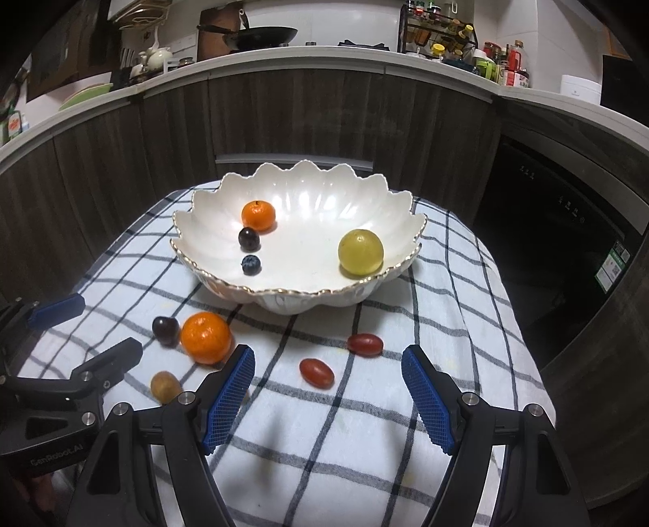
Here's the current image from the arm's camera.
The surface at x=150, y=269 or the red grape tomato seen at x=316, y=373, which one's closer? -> red grape tomato seen at x=316, y=373
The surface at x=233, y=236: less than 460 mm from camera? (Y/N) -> Y
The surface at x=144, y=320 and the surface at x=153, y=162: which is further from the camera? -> surface at x=153, y=162
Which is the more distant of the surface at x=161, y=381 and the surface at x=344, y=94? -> surface at x=344, y=94
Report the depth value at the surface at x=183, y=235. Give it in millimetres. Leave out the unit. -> 229
